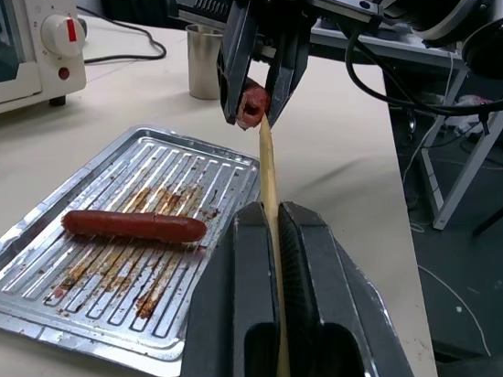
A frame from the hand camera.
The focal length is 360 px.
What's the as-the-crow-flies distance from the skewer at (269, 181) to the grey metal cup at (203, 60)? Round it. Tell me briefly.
roughly 39 cm
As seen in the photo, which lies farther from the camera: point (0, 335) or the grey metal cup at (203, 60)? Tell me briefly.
The grey metal cup at (203, 60) is further.
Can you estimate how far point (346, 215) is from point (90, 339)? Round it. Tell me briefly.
~21 cm
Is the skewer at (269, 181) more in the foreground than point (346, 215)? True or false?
True
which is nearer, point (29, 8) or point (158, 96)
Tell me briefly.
Point (29, 8) is nearer the lens.
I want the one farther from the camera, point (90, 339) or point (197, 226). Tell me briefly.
It's point (197, 226).
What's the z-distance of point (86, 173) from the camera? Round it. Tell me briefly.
Close to 29 cm.
